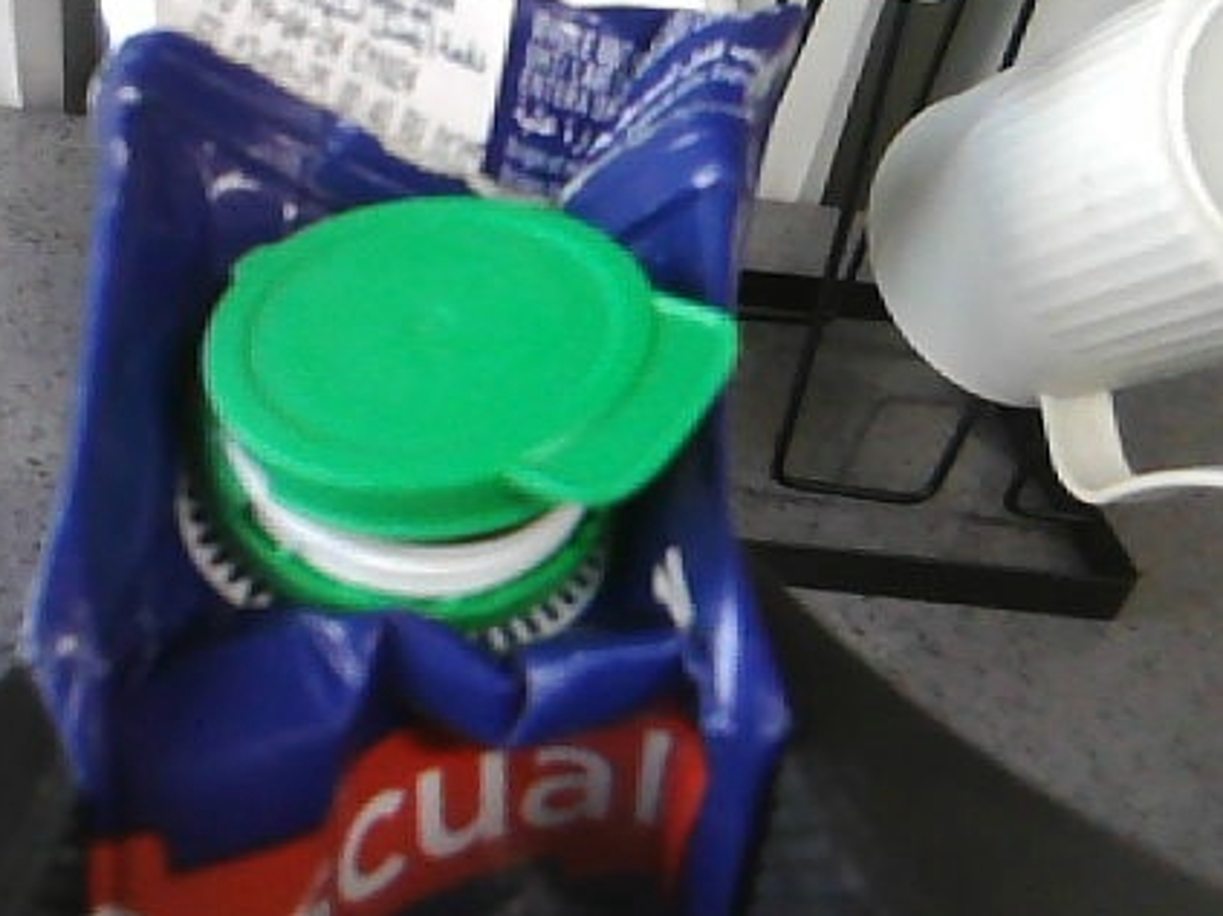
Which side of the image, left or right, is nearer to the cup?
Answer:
Right
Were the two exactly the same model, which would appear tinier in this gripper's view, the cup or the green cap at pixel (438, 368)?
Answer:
The cup
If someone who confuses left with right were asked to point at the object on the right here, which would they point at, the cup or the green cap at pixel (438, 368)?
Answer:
The green cap
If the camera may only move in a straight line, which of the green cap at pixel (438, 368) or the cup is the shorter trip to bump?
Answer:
The green cap
